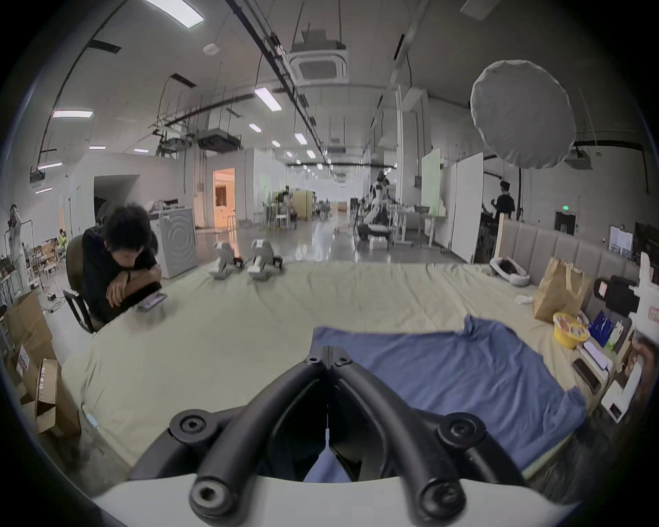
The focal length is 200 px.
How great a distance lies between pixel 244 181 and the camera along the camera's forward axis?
613.7 cm

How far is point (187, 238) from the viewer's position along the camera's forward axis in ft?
6.768

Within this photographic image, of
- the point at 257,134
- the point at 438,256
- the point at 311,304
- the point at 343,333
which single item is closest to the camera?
the point at 343,333

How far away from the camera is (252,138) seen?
19.749ft

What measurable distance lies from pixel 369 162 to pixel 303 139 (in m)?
2.644

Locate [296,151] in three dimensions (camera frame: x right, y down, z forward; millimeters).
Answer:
(-1316, -4514, 6867)

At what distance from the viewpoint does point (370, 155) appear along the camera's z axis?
21.448 ft

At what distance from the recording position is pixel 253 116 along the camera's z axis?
528.5 centimetres

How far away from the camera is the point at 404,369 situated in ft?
1.201

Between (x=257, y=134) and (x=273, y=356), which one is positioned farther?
(x=257, y=134)

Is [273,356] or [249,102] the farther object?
[249,102]

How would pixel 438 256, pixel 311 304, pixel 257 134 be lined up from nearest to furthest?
pixel 311 304
pixel 438 256
pixel 257 134

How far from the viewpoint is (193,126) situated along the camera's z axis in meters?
4.433

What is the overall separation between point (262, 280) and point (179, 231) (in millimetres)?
1934

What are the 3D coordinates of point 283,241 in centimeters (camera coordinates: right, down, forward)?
(-102.2, -51.2, 425.7)

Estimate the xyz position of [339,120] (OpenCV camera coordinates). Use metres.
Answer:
(0.399, -5.454, 6.071)

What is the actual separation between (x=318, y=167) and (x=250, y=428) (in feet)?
25.507

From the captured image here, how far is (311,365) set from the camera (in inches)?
3.45

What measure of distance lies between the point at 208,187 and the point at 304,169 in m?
3.804

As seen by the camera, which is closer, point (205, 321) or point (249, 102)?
point (205, 321)

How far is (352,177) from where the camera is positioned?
6.799 metres

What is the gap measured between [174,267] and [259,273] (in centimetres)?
189.1

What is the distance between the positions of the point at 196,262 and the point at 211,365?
248.9cm
